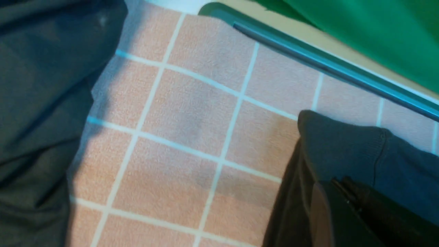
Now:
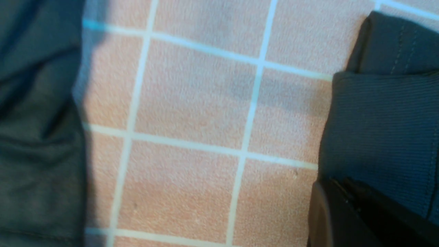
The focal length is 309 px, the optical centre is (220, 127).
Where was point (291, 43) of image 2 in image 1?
[244, 148]
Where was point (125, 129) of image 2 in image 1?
[104, 204]
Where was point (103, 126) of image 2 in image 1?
[87, 200]
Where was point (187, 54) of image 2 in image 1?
[164, 148]
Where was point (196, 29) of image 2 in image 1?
[174, 131]
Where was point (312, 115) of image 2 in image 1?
[257, 206]
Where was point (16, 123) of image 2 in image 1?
[18, 193]
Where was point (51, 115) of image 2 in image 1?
[48, 189]
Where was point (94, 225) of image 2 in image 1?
out of view
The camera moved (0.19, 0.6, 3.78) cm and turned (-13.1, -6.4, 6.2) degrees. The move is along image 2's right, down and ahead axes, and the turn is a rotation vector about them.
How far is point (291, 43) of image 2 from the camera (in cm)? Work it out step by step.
In image 1: (244, 148)
Lens distortion: small
With the camera's turn undone = (244, 148) rotated by (13.1, 6.4, -6.2) degrees = (278, 72)
Disparity in y = 72 − 43 = 29 px
Pixels from centre = 72 − 127 = -55 px
Depth = (focal length × move down − pixels from centre × move ahead) ÷ disparity = (309 × 0.6 − (-55) × 3.78) ÷ 29 = (185.4 − (-207.9)) ÷ 29 = 393.3 ÷ 29 = 13.6 cm
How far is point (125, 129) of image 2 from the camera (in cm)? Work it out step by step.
In image 1: (104, 204)
Lens distortion: small
With the camera's turn undone = (104, 204) rotated by (13.1, 6.4, -6.2) degrees = (150, 140)
Disparity in x = 150 − 125 = 25 px
Pixels from centre = 150 − 220 = -70 px
Depth = (focal length × move right − pixels from centre × move ahead) ÷ disparity = (309 × 0.19 − (-70) × 3.78) ÷ 25 = (58.71 − (-264.6)) ÷ 25 = 323.31 ÷ 25 = 12.9 cm
